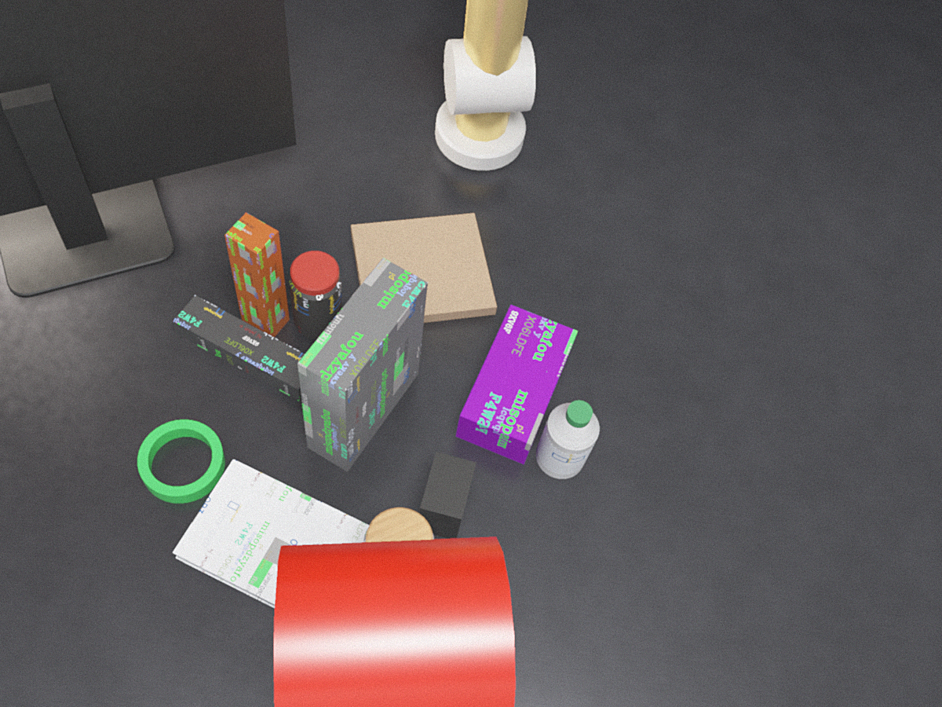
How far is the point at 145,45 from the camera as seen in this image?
1.12 m

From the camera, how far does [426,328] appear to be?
4.356ft

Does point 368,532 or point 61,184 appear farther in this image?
point 61,184

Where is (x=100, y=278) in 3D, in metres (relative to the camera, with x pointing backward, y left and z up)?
(-1.312, 0.498, 0.101)

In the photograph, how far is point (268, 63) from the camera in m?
1.22

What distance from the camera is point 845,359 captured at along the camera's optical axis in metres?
1.37

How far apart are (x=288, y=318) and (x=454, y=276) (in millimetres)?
234

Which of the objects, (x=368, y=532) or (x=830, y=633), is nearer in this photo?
(x=368, y=532)

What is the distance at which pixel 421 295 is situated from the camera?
1.10 meters

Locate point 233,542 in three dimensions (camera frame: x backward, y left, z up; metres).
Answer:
(-1.137, 0.277, -0.220)

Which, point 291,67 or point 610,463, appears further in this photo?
point 291,67

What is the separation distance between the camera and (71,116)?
3.823 feet

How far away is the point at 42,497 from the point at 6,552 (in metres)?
0.07

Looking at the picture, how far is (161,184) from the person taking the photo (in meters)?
1.40

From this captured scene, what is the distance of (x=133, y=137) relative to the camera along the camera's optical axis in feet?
4.04

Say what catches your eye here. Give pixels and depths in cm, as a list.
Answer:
- book [257,530]: 114.7 cm
- bottle [567,439]: 115.6 cm

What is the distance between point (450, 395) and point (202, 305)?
1.132 ft

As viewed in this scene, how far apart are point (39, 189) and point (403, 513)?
2.020 ft
